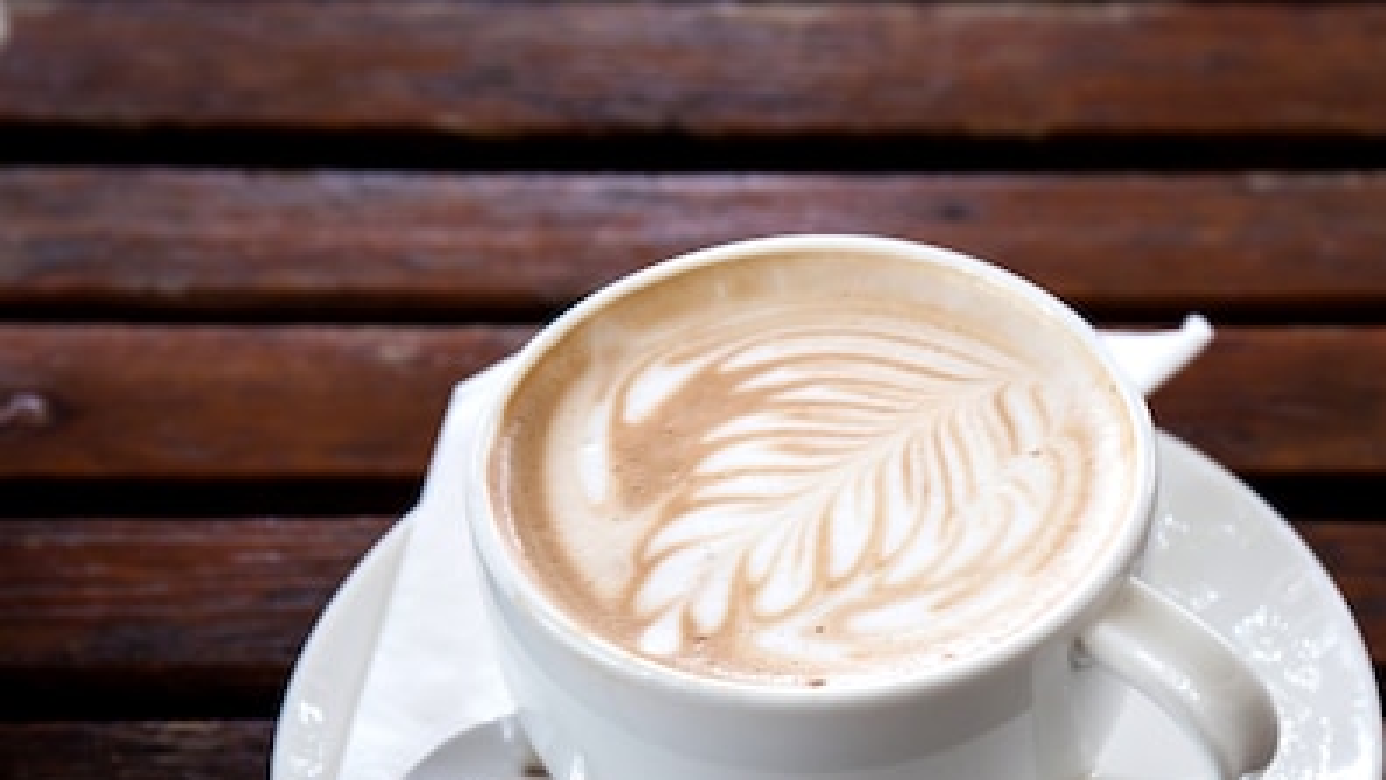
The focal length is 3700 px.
For the surface at (1209, 110) versus the white napkin, closer to the camera is the white napkin.
The white coffee cup at pixel (887, 690) is at a depth of 19.4 in.
The estimated depth of the surface at (355, 662) from the camera is 22.1 in.
